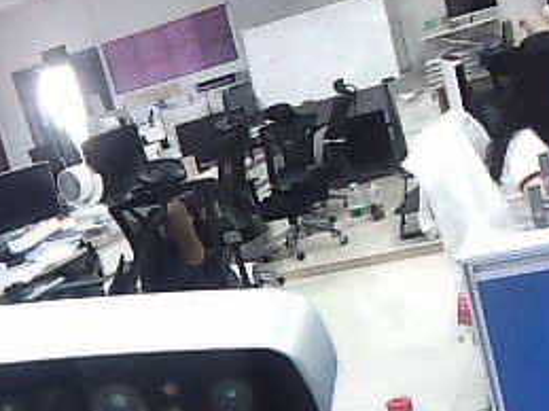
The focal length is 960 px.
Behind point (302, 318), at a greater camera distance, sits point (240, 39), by 5.6 m.
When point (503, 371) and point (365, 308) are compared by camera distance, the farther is point (365, 308).
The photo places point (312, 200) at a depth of 5.3 m.
